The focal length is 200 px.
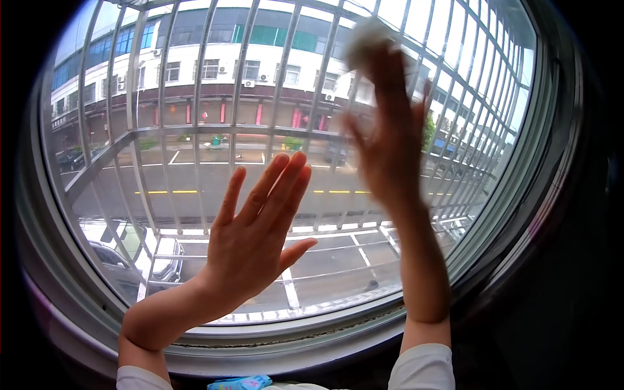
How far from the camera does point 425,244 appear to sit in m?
0.20

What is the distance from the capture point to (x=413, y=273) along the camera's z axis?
0.748 feet

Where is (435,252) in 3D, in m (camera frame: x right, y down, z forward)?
(0.142, 0.061, 0.206)

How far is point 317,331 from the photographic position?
469 millimetres

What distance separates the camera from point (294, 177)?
18.4 centimetres

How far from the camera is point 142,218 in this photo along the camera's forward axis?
0.55 m

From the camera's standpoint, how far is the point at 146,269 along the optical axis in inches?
19.41

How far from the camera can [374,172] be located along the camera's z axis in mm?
169

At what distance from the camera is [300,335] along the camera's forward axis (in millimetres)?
445

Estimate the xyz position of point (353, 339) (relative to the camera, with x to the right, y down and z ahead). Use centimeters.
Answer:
(10.8, 41.1, 48.5)

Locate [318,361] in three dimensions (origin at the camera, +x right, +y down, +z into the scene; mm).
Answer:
(1, 443, 422)

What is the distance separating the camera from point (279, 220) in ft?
0.61
